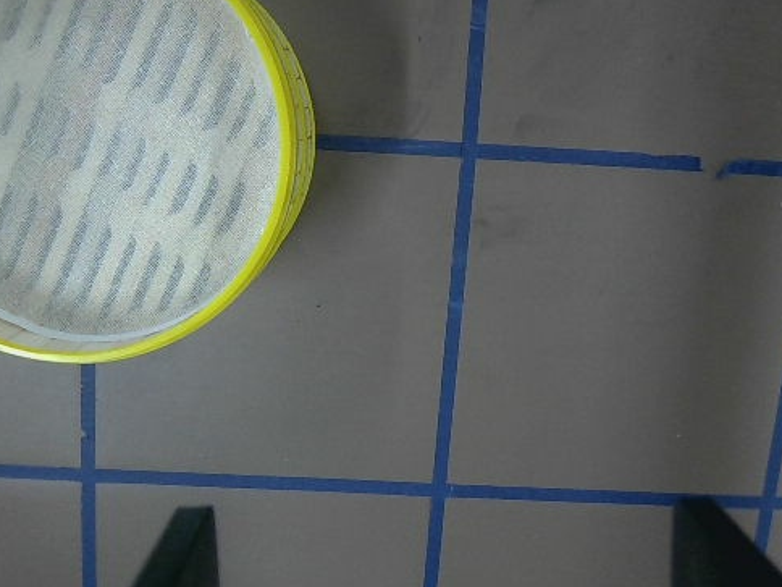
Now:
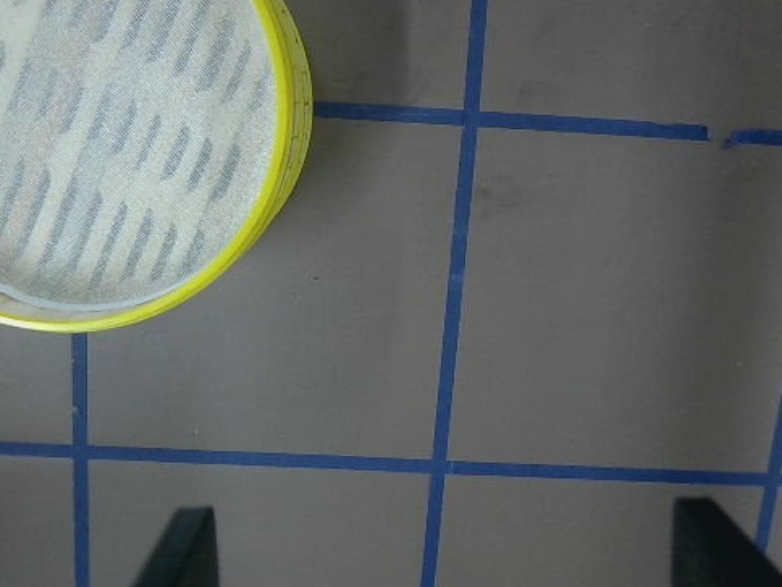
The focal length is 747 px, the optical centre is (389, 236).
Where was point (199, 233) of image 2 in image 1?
[205, 266]
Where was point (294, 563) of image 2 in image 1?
[298, 585]
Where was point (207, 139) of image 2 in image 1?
[213, 176]
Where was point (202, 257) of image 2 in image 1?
[208, 289]
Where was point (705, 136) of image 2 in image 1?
[698, 167]
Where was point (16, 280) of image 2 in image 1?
[29, 312]
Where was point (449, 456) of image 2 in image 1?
[450, 480]
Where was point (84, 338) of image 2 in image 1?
[93, 369]
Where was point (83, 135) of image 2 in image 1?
[93, 172]
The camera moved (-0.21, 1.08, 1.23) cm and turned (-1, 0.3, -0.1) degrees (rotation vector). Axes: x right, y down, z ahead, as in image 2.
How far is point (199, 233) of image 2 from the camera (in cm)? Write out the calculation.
Match in image 1: (205, 266)
Lens distortion: small
Without the rotation = (205, 266) rotated by (1, -0.3, 0.1) degrees = (201, 253)
Parallax in y = 253 − 233 = 20 px
Pixels from centre = 253 − 236 = 17 px
Depth = (focal length × move down − pixels from centre × move ahead) / parallax = (747 × 1.08 − 17 × 1.23) / 20 = (806.76 − 20.91) / 20 = 785.85 / 20 = 39.3 cm
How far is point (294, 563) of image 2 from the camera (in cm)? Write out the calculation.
Match in image 1: (298, 585)
Lens distortion: small
Without the rotation = (298, 585) rotated by (1, -0.3, 0.1) degrees = (294, 569)
Parallax in y = 569 − 563 = 6 px, too small to triangulate
Depth by eye ≈ 52.6 cm
